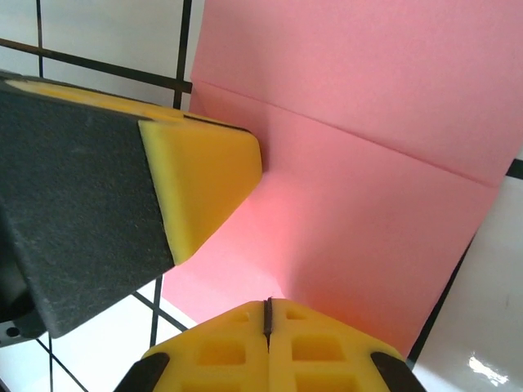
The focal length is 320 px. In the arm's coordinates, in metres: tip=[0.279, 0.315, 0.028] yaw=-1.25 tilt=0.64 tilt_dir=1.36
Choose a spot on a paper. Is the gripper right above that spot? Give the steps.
Paper: at (360, 212)
Where the gripper would land: (294, 296)
Gap right in the picture ≈ 0.021 m
Gap up in the picture ≈ 0.030 m
Picture right, in the arm's axes = (cos(yaw), sin(yaw)) = (cos(-1.25), sin(-1.25)) = (0.315, -0.949)
Picture up, in the arm's axes = (-sin(yaw), cos(yaw)) = (0.949, 0.315)
Move = gap right × picture right + gap up × picture up = 0.021 × (0.315, -0.949) + 0.030 × (0.949, 0.315) = (0.035, -0.010) m
New position = tip + move = (0.279, 0.315) + (0.035, -0.010) = (0.314, 0.305) m
Distance to move = √(0.035² + (-0.010)²) = 0.036 m
Lined up (within 0.02 m)? 0.036 ≥ 0.02, so no
